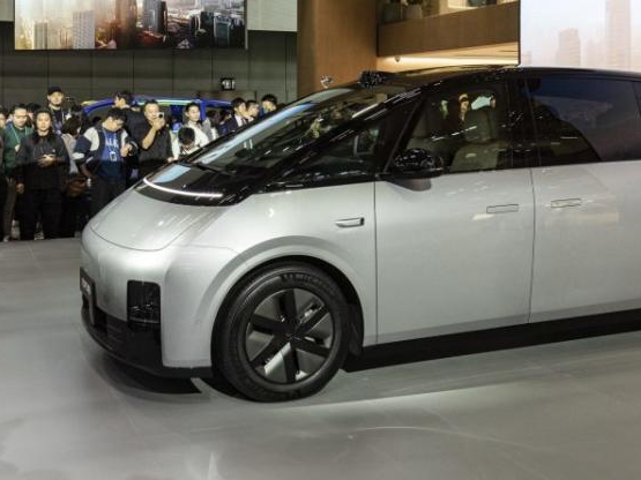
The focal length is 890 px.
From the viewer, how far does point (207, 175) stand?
13.7 ft

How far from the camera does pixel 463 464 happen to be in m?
3.26

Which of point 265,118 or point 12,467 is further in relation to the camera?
point 265,118

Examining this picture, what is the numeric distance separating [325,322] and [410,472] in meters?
0.89

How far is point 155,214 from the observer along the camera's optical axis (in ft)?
13.0

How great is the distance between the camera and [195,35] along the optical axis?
15.0m

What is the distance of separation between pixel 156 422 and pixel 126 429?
129mm

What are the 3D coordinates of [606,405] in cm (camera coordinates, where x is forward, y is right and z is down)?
(386, 123, 71)

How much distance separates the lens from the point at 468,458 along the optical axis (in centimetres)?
331

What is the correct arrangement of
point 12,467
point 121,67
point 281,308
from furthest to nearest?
1. point 121,67
2. point 281,308
3. point 12,467

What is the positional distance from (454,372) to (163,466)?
1.61 meters

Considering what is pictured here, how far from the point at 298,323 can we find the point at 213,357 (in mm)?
390

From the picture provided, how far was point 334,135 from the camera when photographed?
403cm

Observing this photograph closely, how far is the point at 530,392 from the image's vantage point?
4.02 metres

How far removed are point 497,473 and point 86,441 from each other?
1.57m

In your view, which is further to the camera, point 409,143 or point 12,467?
point 409,143

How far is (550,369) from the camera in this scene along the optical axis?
433 cm

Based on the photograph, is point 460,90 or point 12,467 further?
point 460,90

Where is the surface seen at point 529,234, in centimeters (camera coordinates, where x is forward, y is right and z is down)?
(422, 99, -3)

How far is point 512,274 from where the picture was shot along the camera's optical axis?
422 centimetres

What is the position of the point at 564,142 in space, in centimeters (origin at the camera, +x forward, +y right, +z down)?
(437, 120, -48)

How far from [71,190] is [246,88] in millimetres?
10304

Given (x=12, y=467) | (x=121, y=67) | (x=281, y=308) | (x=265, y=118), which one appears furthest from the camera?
(x=121, y=67)
